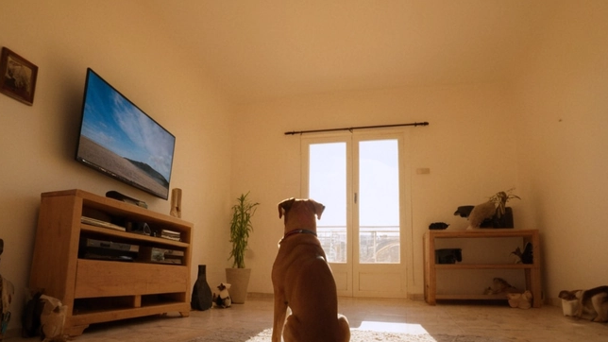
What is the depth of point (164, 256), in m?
2.766
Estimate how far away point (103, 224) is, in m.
2.139
